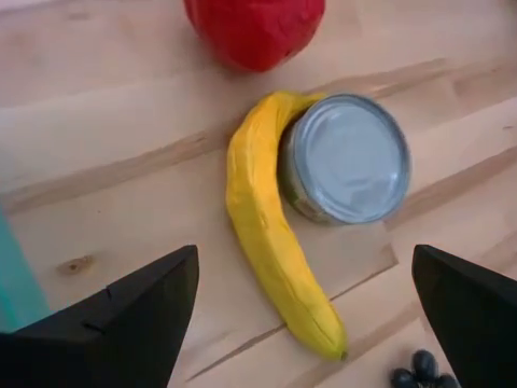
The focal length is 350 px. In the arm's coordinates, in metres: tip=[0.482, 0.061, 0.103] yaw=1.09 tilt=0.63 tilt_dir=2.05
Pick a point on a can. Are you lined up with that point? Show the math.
Can: at (344, 154)
Spot straight below the gripper: (221, 255)
Offset right in the picture ≈ 0.071 m
Offset up in the picture ≈ 0.063 m
Picture right, in the arm's axes = (cos(yaw), sin(yaw)) = (cos(1.09), sin(1.09)) = (0.462, 0.887)
Picture up, in the arm's axes = (-sin(yaw), cos(yaw)) = (-0.887, 0.462)
Move = offset right * picture right + offset up * picture up = 0.071 * (0.462, 0.887) + 0.063 * (-0.887, 0.462) = (-0.023, 0.092) m
New position = tip + move = (0.482, 0.061) + (-0.023, 0.092) = (0.459, 0.153) m
Length of the move = sqrt((-0.023)^2 + 0.092^2) = 0.095 m
Lined up (within 0.02 m)? 0.095 >= 0.02, so no
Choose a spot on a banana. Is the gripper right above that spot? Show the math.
Banana: at (267, 238)
Spot straight below the gripper: (221, 255)
Offset right in the picture ≈ 0.017 m
Offset up in the picture ≈ 0.009 m
Picture right, in the arm's axes = (cos(yaw), sin(yaw)) = (cos(1.09), sin(1.09)) = (0.462, 0.887)
Picture up, in the arm's axes = (-sin(yaw), cos(yaw)) = (-0.887, 0.462)
Move = offset right * picture right + offset up * picture up = 0.017 * (0.462, 0.887) + 0.009 * (-0.887, 0.462) = (0.000, 0.019) m
New position = tip + move = (0.482, 0.061) + (0.000, 0.019) = (0.482, 0.080) m
Length of the move = sqrt(0.000^2 + 0.019^2) = 0.019 m
Lined up (within 0.02 m)? 0.019 < 0.02, so yes
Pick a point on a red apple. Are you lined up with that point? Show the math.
Red apple: at (255, 31)
Spot straight below the gripper: (221, 255)
Offset right in the picture ≈ 0.001 m
Offset up in the picture ≈ 0.113 m
Picture right, in the arm's axes = (cos(yaw), sin(yaw)) = (cos(1.09), sin(1.09)) = (0.462, 0.887)
Picture up, in the arm's axes = (-sin(yaw), cos(yaw)) = (-0.887, 0.462)
Move = offset right * picture right + offset up * picture up = 0.001 * (0.462, 0.887) + 0.113 * (-0.887, 0.462) = (-0.100, 0.053) m
New position = tip + move = (0.482, 0.061) + (-0.100, 0.053) = (0.382, 0.114) m
Length of the move = sqrt((-0.100)^2 + 0.053^2) = 0.113 m
Lined up (within 0.02 m)? 0.113 >= 0.02, so no
